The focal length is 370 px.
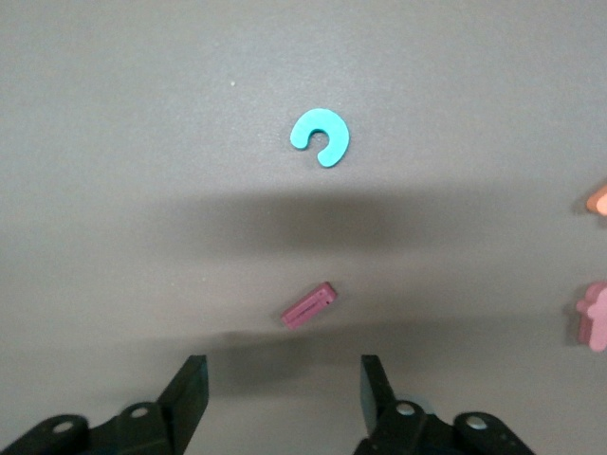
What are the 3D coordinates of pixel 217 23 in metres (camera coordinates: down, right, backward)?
(-0.090, -0.038, -0.157)

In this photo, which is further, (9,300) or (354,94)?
(9,300)

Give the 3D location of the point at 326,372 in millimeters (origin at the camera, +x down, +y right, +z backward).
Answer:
(72, 10, -187)

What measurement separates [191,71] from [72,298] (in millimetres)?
125

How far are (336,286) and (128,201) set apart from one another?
4.20 inches

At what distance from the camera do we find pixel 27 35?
0.160m

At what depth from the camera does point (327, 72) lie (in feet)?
0.525

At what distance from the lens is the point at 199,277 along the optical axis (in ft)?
0.586

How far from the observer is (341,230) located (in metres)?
0.173

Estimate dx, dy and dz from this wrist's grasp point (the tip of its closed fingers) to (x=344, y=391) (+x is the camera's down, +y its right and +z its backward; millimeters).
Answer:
(20, 30, -24)

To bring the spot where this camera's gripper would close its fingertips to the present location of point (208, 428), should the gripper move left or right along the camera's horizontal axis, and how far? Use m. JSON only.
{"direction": "left", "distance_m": 0.042}

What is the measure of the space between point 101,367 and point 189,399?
0.279 ft

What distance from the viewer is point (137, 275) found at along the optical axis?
7.04 inches

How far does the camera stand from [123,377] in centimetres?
18.9

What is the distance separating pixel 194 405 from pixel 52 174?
0.124m

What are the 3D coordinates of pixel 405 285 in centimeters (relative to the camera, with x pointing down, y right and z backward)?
(2.6, 4.8, -17.8)

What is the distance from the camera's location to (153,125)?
16.6 cm

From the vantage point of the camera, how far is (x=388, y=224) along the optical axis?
17.2 cm

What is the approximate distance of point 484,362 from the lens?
0.605 ft

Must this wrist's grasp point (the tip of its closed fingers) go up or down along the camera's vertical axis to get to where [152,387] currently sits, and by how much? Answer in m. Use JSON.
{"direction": "down", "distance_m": 0.019}

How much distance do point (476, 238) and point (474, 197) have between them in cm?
1.9

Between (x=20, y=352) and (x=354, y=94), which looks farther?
(x=20, y=352)

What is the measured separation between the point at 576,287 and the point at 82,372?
0.252 metres

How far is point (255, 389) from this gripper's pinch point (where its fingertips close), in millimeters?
35
